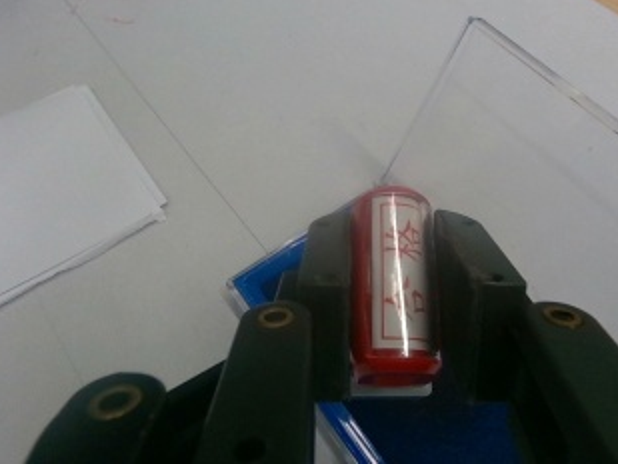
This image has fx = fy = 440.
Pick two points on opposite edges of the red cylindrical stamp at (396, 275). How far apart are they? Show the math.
Real span ≈ 4.2 cm
Edges: (396, 187), (396, 385)
Apparent span = 385 - 187 = 198 px
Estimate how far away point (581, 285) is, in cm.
20.4
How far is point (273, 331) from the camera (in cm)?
6.6
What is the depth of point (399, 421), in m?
0.159
